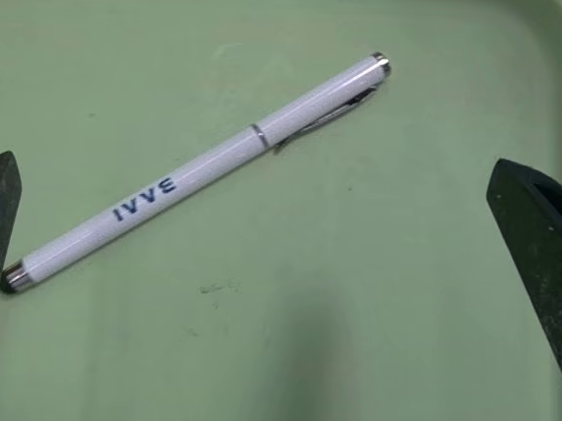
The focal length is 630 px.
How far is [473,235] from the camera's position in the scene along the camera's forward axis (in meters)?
0.204

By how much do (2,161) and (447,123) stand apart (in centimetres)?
14.4

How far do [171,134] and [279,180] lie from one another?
3.7cm

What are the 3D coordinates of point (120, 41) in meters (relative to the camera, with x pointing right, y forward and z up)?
(-0.053, 0.203, 0.056)

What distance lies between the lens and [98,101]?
200mm

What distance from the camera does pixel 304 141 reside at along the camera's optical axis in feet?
0.667

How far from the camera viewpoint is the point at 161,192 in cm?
19.0

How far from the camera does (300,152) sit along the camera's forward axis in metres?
0.203

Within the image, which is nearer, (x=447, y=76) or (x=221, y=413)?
(x=221, y=413)

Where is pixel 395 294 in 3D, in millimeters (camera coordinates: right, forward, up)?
(34, 199, -26)

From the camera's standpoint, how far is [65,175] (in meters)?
0.195

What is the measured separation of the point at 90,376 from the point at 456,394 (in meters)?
0.110

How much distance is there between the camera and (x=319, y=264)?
0.650ft

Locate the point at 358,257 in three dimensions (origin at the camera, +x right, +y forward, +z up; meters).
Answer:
(0.023, 0.200, -0.015)

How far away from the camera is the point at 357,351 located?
19.5 cm

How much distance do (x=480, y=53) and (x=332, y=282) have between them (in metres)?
0.090

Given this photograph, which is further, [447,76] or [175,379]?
[447,76]

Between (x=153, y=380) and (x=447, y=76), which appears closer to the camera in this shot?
(x=153, y=380)

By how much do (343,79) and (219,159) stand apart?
0.151 ft

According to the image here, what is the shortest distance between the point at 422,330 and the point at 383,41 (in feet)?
0.306

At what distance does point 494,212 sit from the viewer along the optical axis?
0.413ft
